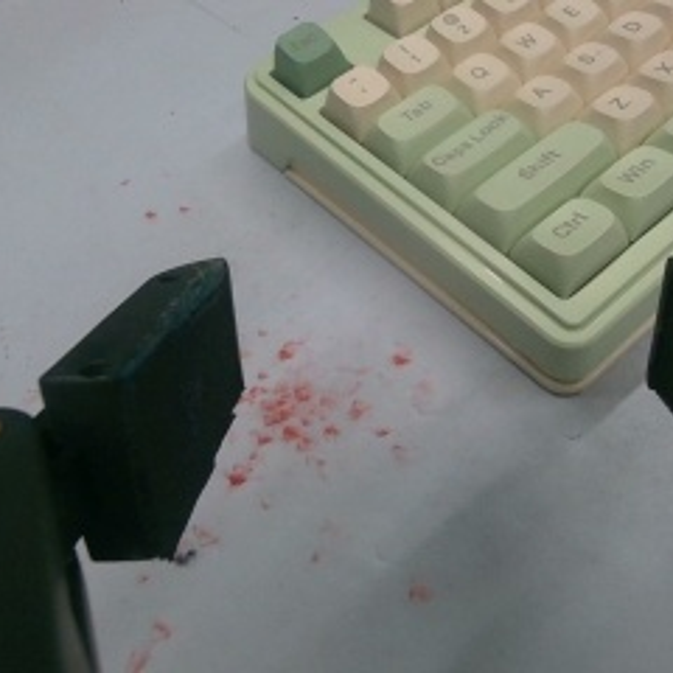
The breadth of the Ctrl key at pixel (579, 239) is about 2 cm.
